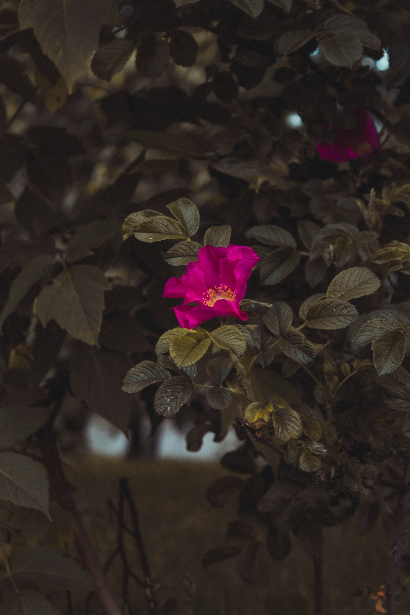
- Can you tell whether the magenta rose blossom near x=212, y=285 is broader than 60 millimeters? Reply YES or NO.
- YES.
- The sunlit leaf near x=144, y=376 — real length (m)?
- Approx. 0.035 meters.
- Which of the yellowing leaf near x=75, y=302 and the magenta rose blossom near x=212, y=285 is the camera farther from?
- The yellowing leaf.
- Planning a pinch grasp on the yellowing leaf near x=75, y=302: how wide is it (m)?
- Approx. 0.058 meters.
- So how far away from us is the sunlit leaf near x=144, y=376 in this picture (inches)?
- Approx. 30.1 inches.
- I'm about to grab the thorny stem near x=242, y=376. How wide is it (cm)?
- Approx. 0.5 centimeters.
